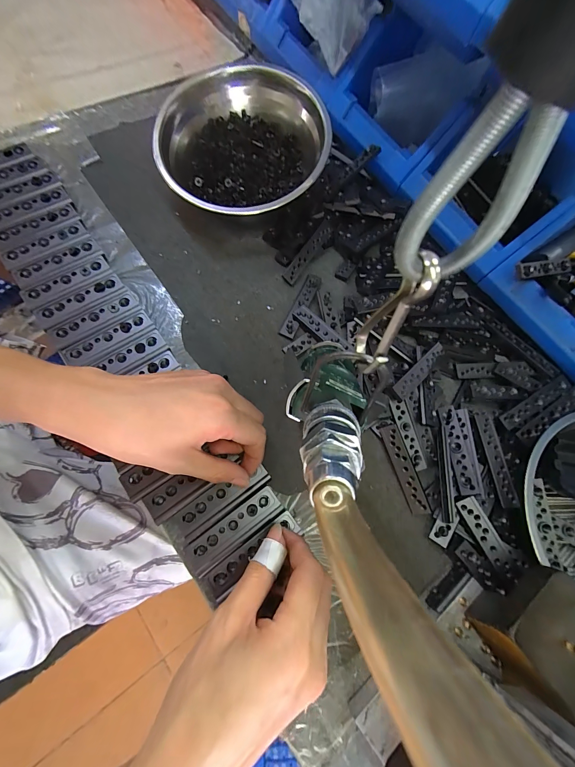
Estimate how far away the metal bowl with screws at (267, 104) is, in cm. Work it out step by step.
Endpoints: (152, 139), (331, 139)
Actual size ~ 21.2 cm
Size in the image = 331 - 152 = 179 px
Focal length ~ 300 px
Depth = focal length * actual size / size in the image = 300 * 21.2 / 179 = 35.5 cm
